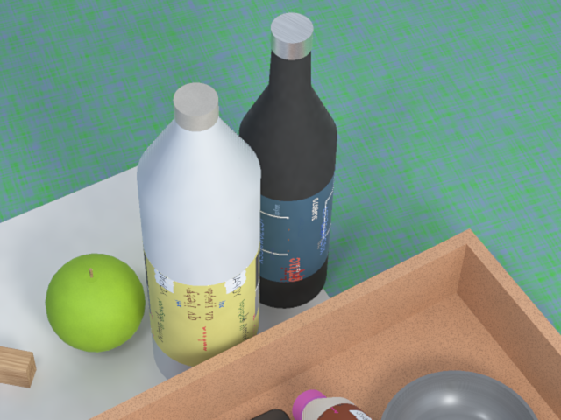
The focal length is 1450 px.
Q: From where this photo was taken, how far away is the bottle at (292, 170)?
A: about 43.0 in
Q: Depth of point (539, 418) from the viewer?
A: about 46.4 in
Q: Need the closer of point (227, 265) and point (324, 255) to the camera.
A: point (227, 265)
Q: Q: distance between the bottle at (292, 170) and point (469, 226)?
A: about 10.5 in
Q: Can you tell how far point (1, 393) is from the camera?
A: about 46.7 in
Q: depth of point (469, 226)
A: about 51.2 in
